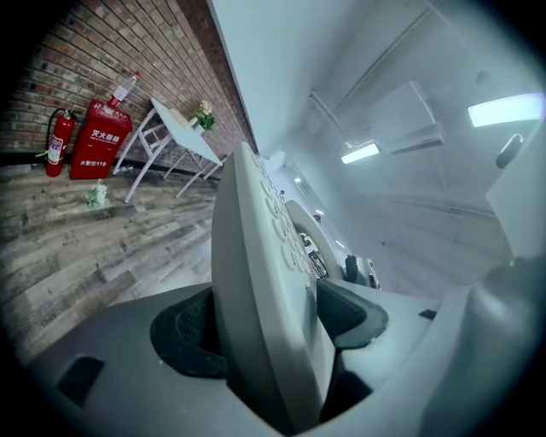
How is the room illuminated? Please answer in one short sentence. The room is illuminated by bright white ceiling lights.
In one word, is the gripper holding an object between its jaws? Yes
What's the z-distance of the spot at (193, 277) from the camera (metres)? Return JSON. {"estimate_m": 1.04}
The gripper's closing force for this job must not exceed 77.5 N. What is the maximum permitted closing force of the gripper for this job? 77.5 N
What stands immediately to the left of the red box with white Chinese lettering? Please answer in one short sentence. A red fire extinguisher stands next to the box.
